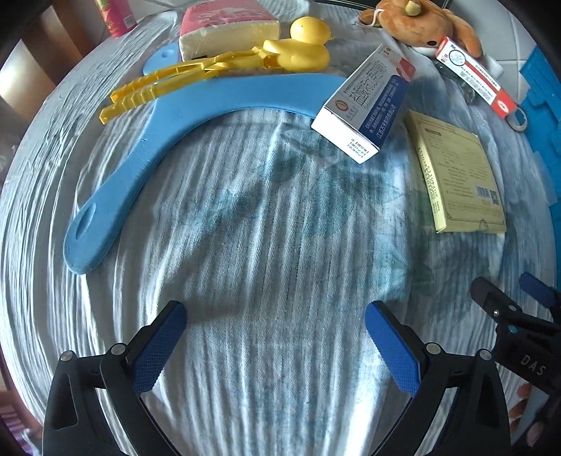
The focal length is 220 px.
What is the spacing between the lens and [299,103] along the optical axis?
0.128 meters

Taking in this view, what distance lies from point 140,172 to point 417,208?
18.5 centimetres

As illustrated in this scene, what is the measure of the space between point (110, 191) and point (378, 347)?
189 millimetres

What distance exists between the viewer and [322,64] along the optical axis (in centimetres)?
13.0

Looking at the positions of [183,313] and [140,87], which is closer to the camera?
[183,313]

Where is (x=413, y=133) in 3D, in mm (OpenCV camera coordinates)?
(106, -82, 128)

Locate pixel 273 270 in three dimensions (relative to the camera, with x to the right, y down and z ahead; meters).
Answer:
(-0.002, 0.017, 0.112)

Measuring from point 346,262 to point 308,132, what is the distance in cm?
8.7

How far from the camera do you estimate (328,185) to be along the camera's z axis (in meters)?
0.122

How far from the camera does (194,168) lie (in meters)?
0.125

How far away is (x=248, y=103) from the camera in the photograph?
0.422ft

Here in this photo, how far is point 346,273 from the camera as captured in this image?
0.112m

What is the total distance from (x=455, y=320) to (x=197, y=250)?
6.92 inches

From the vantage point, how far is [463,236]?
116mm

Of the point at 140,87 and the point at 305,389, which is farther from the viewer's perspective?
the point at 140,87

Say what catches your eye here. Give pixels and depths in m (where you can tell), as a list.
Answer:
- blue curved board (196, 119): 0.129 m
- cloth-covered table (267, 246): 0.115 m
- blue-and-white medicine box (365, 105): 0.099 m
- yellow duck (302, 46)

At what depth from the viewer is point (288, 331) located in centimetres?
10.5
